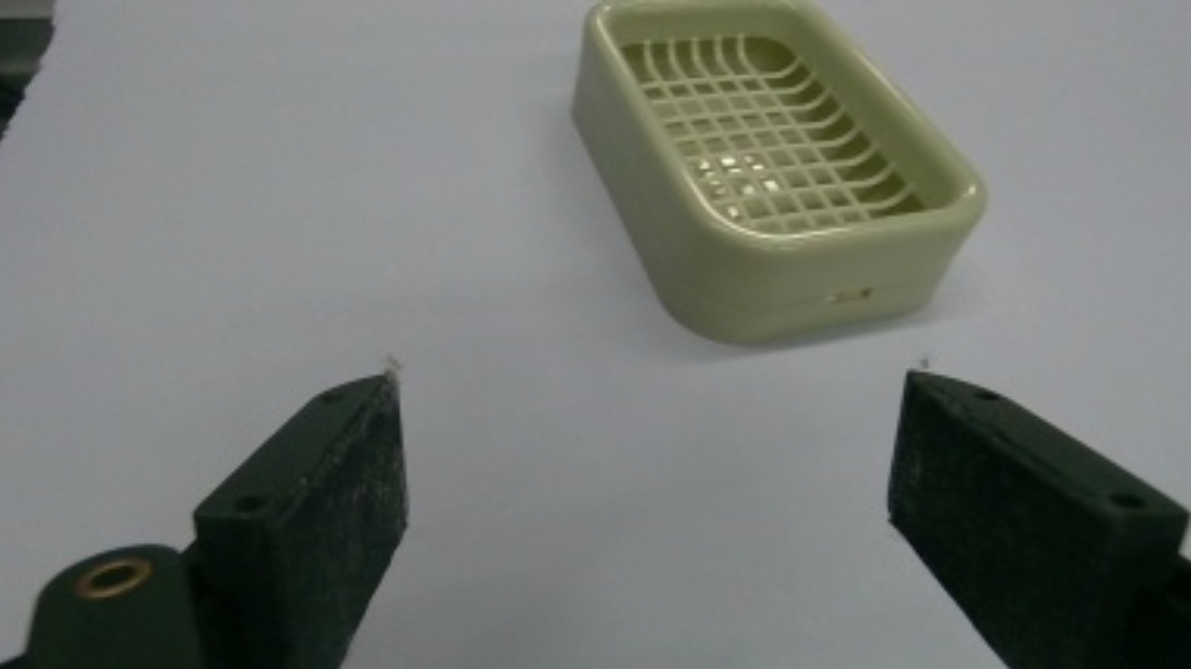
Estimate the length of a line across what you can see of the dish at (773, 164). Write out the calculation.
Physical size ≈ 9.2 cm
Edge pixels: (622, 222), (894, 89)
Size in the image = √((894 − 622)² + (222 − 89)²) = 303 px
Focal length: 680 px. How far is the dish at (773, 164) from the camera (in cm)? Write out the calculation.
Distance from the camera = focal length × physical size ÷ size in the image = 680 × 9.2 ÷ 303 = 20.6 cm
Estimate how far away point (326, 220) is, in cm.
19.4
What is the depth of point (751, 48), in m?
0.238
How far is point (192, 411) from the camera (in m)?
0.154
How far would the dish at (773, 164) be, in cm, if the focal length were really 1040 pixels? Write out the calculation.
Distance from the camera = focal length × physical size ÷ size in the image = 1040 × 9.2 ÷ 303 = 31.6 cm
